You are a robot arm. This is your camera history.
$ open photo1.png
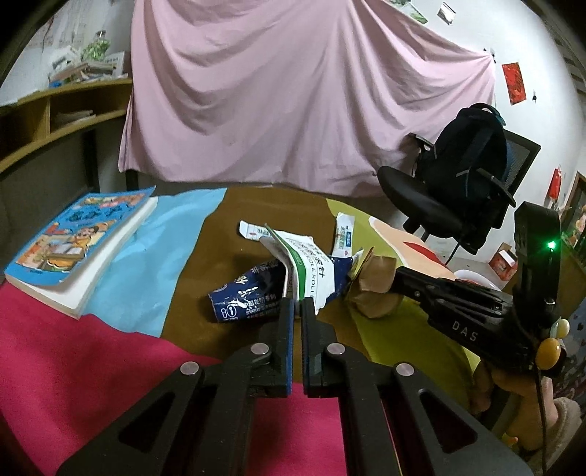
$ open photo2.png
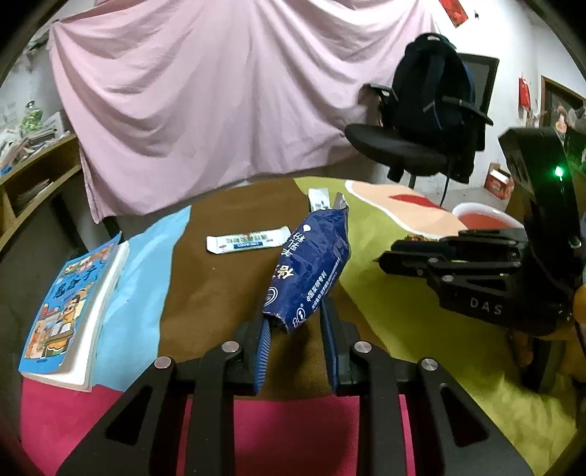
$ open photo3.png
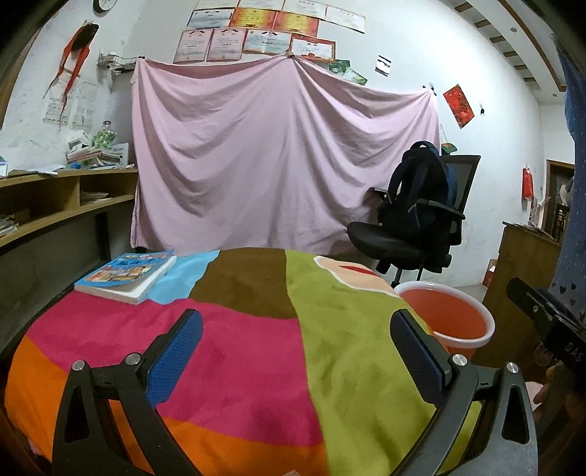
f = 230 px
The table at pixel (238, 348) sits 20.5 centimetres from the camera.
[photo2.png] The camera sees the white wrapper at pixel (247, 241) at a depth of 20.9 centimetres.
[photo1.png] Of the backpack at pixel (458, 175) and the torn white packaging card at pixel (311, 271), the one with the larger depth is the backpack.
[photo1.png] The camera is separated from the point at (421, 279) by 16.6 centimetres.
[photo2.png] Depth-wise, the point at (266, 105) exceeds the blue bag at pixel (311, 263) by 67.3 centimetres.
